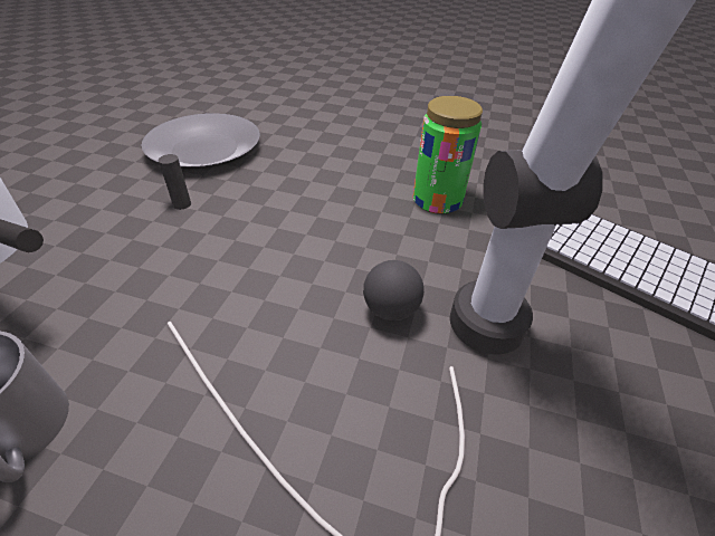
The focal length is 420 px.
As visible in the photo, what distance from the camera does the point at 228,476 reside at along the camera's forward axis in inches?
13.82

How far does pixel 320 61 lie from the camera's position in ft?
3.586

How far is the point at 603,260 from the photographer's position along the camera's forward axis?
1.756 ft

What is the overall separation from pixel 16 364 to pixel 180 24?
50.22 inches

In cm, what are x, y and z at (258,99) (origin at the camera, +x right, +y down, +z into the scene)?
(-21.3, -36.1, 90.8)

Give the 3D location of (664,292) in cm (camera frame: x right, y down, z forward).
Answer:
(36.2, 2.8, 49.8)

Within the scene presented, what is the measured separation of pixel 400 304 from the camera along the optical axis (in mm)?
434

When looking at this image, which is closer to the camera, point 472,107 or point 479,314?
point 479,314

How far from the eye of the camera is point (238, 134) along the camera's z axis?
0.771 meters

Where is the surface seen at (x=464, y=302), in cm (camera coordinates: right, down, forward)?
(11.4, 3.7, 45.3)

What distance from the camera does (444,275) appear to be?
0.532 metres

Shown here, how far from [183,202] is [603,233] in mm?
590

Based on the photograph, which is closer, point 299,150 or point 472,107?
point 472,107

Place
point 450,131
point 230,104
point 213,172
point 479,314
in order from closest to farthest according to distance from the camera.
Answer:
point 479,314, point 450,131, point 213,172, point 230,104

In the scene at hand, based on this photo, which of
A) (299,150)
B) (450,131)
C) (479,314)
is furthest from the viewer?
(299,150)

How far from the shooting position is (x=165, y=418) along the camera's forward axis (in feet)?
1.266

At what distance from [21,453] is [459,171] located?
0.548 meters

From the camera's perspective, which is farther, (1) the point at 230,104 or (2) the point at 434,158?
(1) the point at 230,104

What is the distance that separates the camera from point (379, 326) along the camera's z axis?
1.541ft

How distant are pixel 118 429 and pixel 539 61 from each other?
1255 millimetres

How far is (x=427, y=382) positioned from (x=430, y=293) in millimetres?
123

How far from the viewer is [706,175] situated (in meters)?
0.729

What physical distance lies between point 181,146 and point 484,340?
24.00 inches
